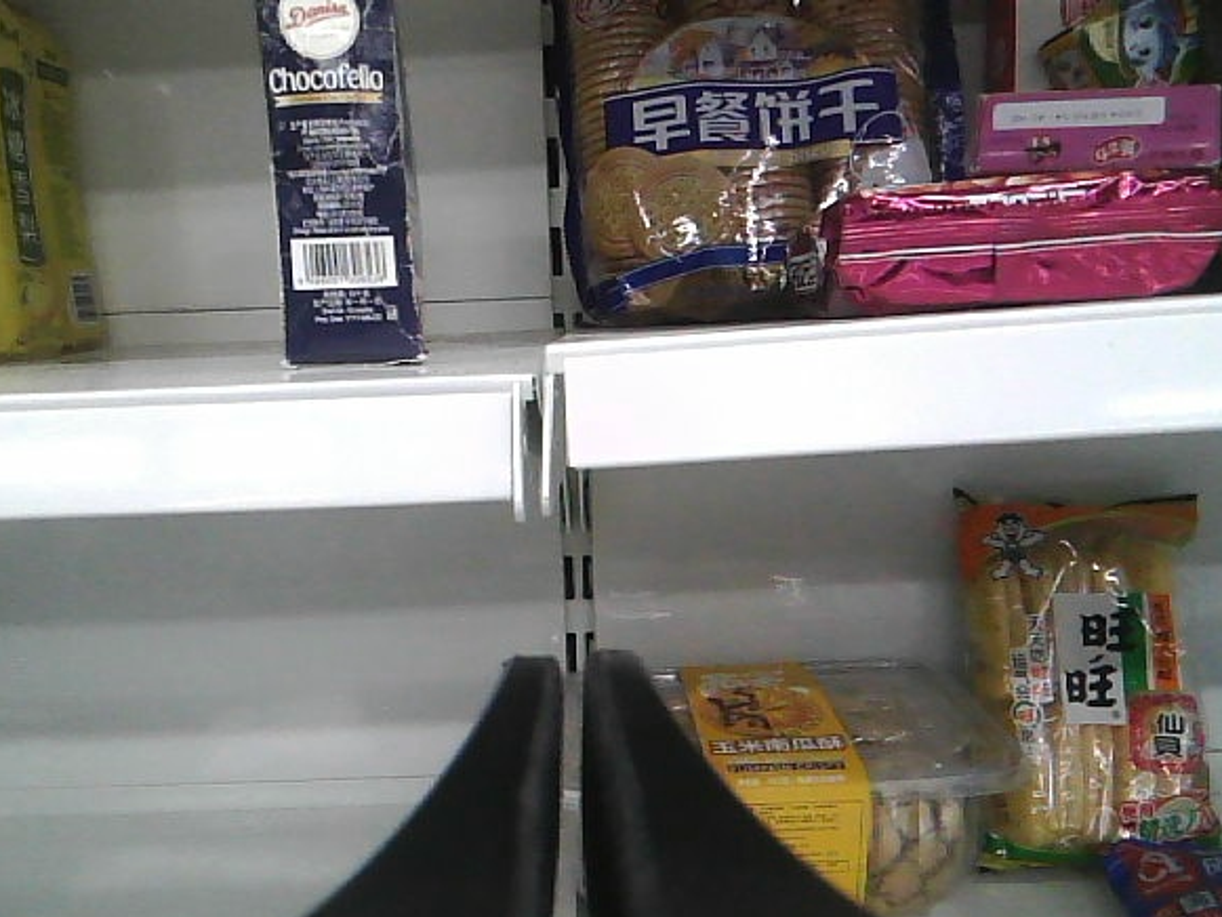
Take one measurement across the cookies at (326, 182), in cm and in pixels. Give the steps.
Real size ~ 4.0 cm
Edge pixels: (275, 187), (407, 175)
Apparent size = sqrt((407 - 275)**2 + (187 - 175)**2) = 133 px
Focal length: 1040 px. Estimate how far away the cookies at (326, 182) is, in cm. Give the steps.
Depth = focal length * real size / apparent size = 1040 * 4.0 / 133 = 31.3 cm
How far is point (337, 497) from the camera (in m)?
0.268
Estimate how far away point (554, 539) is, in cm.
63.7
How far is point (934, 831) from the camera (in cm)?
49.8
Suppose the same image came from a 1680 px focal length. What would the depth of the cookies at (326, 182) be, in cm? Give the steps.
Depth = focal length * real size / apparent size = 1680 * 4.0 / 133 = 50.5 cm
